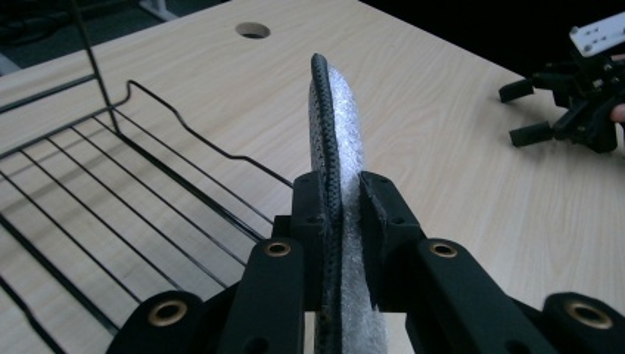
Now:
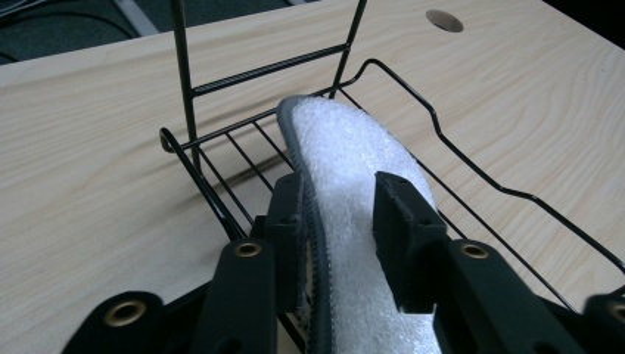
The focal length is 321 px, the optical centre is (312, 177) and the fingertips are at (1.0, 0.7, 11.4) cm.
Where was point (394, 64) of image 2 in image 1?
[194, 76]
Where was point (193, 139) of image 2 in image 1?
out of view
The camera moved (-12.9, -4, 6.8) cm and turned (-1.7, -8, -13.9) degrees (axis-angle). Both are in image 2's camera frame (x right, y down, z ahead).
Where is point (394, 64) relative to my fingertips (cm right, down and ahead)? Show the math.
Same point in image 1: (194, 76)
Lens distortion: small
Corrected for the turn = (194, 76) rotated by (1.7, 8, 13.9) degrees = (269, 50)
Disparity in x = 269 − 394 = -125 px
Pixels from centre = 269 − 312 = -43 px
Depth = (focal length × move right − pixels from centre × move ahead) ÷ disparity = (321 × (-12.9) − (-43) × 6.8) ÷ (-125) = (-4140.9 − (-292.4)) ÷ (-125) = -3848.5 ÷ (-125) = 30.8 cm
Right of the camera = (x − centre x) × depth ÷ focal length = (394 − 312) × 30.8 ÷ 321 = 7.9 cm
Down from the camera = (y − centre y) × depth ÷ focal length = (64 − 177) × 30.8 ÷ 321 = -10.8 cm
Offset = (right, down, depth) − fingertips = (7.9, -10.8, 30.8) − (1.0, 0.7, 11.4) = (6.9, -11.5, 19.4) cm
Between the fingers? no
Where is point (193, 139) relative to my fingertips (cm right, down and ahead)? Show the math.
Same point in image 1: out of view, so can't triangulate
Depth by eye ≈ 16.6 cm
Right of the camera = (x − centre x) × depth ÷ focal length = (193 − 312) × 16.6 ÷ 321 = -6.2 cm
Down from the camera = (y − centre y) × depth ÷ focal length = (139 − 177) × 16.6 ÷ 321 = -2.0 cm
Offset = (right, down, depth) − fingertips = (-6.2, -2.0, 16.6) − (1.0, 0.7, 11.4) = (-7.2, -2.7, 5.2) cm
Between the fingers? no
